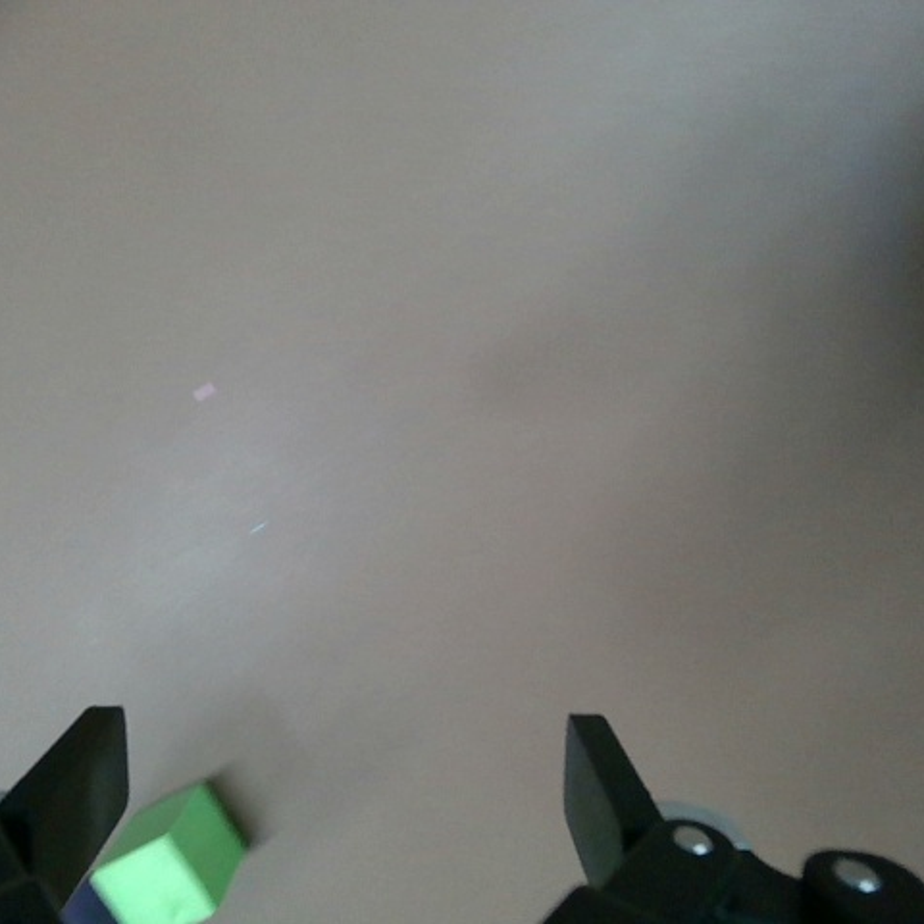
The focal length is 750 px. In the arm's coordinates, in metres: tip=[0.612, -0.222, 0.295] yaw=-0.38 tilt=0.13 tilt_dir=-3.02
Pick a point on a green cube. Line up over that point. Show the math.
Green cube: at (168, 867)
Where the gripper would land: (433, 497)
Offset right in the picture ≈ -0.165 m
Offset up in the picture ≈ -0.224 m
Picture right, in the arm's axes = (cos(yaw), sin(yaw)) = (cos(-0.38), sin(-0.38)) = (0.929, -0.371)
Picture up, in the arm's axes = (-sin(yaw), cos(yaw)) = (0.371, 0.929)
Move = offset right * picture right + offset up * picture up = -0.165 * (0.929, -0.371) + (-0.224) * (0.371, 0.929) = (-0.236, -0.147) m
Target = tip + move = (0.612, -0.222) + (-0.236, -0.147) = (0.376, -0.369) m
Length of the move = sqrt((-0.236)^2 + (-0.147)^2) = 0.278 m
Lined up before the move (within 0.02 m)? 0.278 >= 0.02, so no
